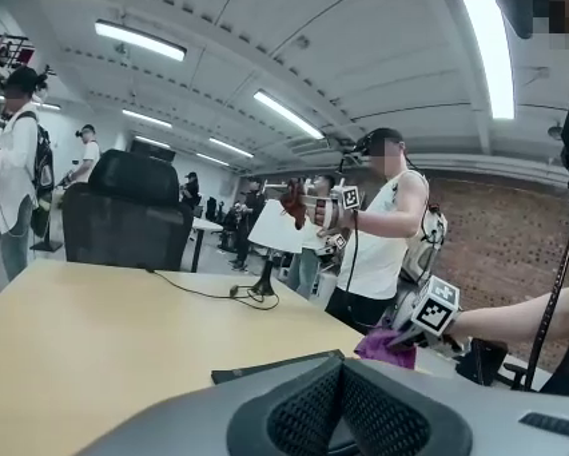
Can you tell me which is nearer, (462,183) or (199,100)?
(462,183)

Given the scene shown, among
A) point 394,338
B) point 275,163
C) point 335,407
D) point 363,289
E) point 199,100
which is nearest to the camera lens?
point 335,407

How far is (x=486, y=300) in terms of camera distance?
154.5 cm

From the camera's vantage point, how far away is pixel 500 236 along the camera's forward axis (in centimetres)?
159.9

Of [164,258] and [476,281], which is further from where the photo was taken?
[476,281]

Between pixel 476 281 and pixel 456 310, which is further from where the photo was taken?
pixel 476 281

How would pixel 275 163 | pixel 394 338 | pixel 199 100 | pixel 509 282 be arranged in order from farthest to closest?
pixel 275 163 → pixel 199 100 → pixel 509 282 → pixel 394 338

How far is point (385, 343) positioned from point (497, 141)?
10.036 ft

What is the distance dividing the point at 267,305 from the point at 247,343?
0.805ft

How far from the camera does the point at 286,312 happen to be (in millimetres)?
668

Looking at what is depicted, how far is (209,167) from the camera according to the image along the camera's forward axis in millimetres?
5591

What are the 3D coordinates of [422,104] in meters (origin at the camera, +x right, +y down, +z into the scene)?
(1.537, -1.575, 1.929)

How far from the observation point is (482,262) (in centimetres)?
170.5

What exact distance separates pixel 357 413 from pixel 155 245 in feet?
3.021

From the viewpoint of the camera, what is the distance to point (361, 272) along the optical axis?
0.788 m

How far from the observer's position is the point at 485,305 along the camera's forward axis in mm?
1537

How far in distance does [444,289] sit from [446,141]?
10.273ft

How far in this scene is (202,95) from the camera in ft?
11.724

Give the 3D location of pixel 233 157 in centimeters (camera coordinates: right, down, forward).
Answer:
(-138.9, -187.1, 548.2)

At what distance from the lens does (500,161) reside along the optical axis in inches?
60.37

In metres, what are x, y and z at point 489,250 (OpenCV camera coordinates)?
(2.489, 0.186, 1.672)

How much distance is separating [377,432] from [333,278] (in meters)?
3.274

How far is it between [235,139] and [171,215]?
5.012m
